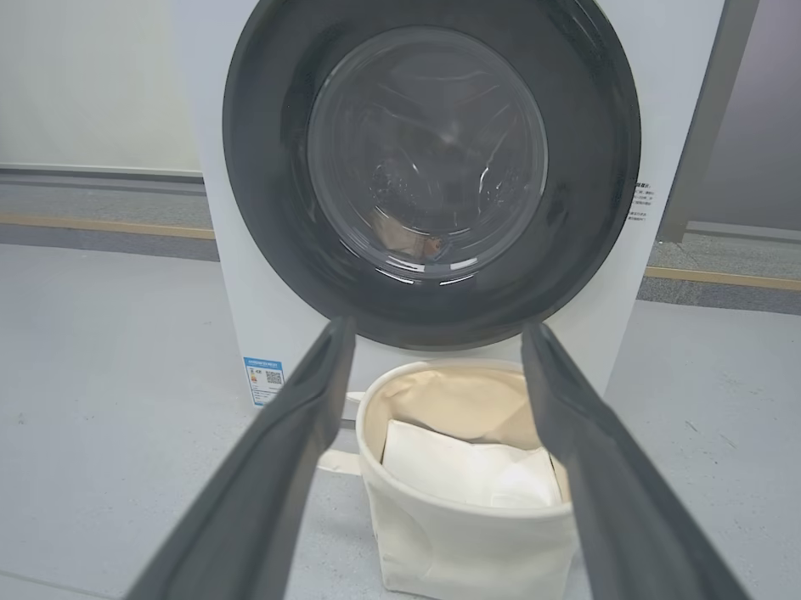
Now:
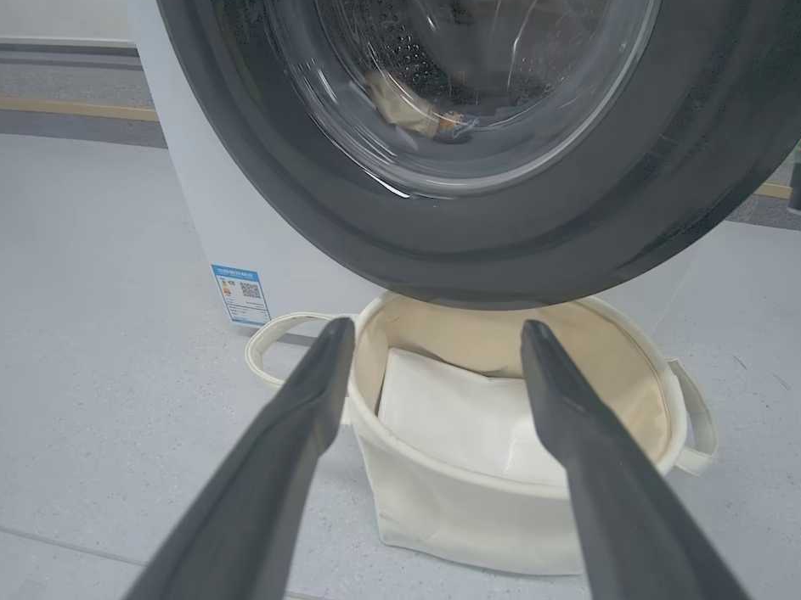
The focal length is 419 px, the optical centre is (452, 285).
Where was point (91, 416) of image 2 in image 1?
[132, 490]
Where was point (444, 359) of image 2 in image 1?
[434, 429]
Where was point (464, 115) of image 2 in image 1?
[442, 240]
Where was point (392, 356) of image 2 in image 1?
[392, 425]
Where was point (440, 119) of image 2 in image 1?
[424, 243]
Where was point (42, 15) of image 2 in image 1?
[89, 148]
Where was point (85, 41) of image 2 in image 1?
[125, 169]
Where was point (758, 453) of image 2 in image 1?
[708, 503]
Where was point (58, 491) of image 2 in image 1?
[105, 555]
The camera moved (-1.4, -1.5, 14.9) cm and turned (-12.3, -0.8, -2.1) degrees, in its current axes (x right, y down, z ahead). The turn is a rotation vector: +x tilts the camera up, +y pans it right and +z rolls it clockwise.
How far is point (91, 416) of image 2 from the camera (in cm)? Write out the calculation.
Same point in image 1: (132, 490)
Lens distortion: too large to triangulate
Estimated depth ≈ 54.6 cm
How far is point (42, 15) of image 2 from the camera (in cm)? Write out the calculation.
Same point in image 1: (89, 148)
Lens distortion: too large to triangulate
Estimated depth ≈ 120.6 cm
